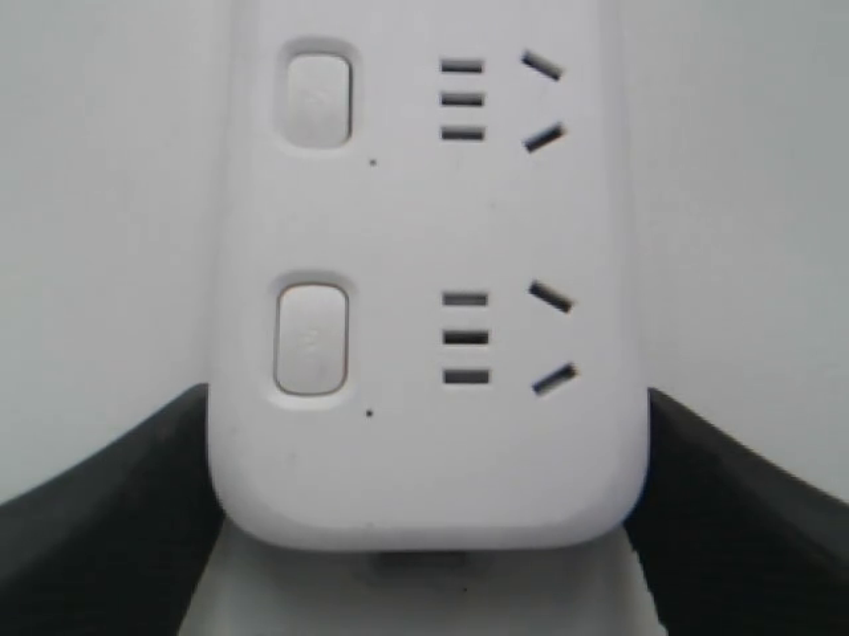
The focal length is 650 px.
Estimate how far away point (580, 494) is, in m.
0.090
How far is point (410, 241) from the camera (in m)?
0.097
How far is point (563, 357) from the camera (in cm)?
9.5
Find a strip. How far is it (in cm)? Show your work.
Pixel: (425, 264)
Edges: (219, 275), (626, 275)
Span in pixels = 626 - 219 = 407 px
Actual span: about 6.1 cm
Distance = focal length * actual span / span in pixels = 650 * 6.1 / 407 = 9.7 cm
